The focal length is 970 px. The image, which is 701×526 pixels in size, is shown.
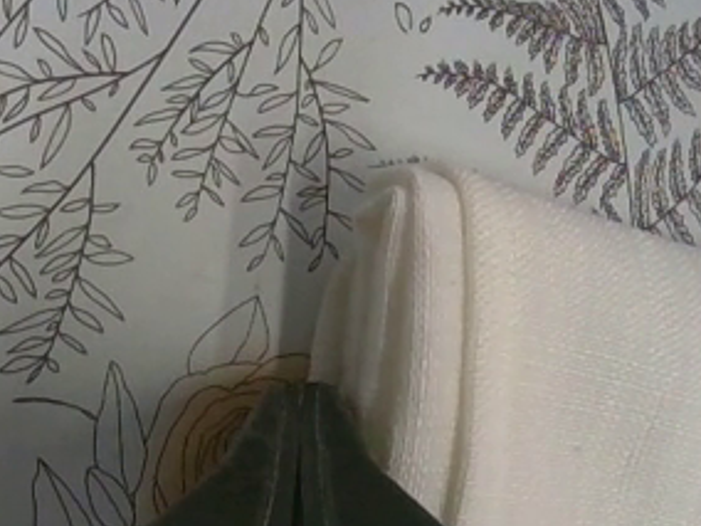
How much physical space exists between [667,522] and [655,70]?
0.281 feet

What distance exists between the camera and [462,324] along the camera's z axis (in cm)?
14.3

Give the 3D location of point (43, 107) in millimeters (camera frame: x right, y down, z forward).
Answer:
(-45, -23, 141)

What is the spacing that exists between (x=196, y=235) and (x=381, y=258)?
0.029 m

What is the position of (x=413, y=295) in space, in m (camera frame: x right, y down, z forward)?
(0.009, 0.005, 0.140)

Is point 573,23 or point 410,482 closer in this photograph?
point 410,482

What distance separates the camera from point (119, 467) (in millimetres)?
142

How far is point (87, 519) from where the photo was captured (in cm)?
14.0

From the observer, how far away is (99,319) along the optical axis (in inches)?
5.61

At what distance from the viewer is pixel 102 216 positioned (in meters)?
0.144

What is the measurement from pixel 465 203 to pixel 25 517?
0.079 metres

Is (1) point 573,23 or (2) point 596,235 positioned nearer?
(2) point 596,235

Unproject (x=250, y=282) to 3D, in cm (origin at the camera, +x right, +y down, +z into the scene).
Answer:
(-1.6, 0.3, 15.3)

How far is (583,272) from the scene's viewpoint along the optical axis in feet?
0.503

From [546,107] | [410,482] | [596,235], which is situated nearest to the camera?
[410,482]

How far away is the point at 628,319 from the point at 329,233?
50mm

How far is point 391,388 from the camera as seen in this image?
0.459ft

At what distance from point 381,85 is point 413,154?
0.013 meters

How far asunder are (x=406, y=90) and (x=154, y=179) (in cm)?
4.7

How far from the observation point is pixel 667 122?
0.191 m

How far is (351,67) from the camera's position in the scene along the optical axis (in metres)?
0.163

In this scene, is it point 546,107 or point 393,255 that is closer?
point 393,255

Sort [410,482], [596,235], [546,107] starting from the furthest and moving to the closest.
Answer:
[546,107]
[596,235]
[410,482]
